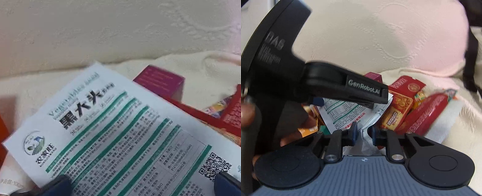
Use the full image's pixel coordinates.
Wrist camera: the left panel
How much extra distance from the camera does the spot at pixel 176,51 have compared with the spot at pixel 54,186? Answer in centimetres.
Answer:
Roughly 14.5 cm
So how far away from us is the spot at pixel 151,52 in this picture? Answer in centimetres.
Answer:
Roughly 25.6 cm
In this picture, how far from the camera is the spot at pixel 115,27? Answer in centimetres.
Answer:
Roughly 23.9 cm
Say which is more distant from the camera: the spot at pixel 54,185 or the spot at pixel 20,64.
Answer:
The spot at pixel 20,64
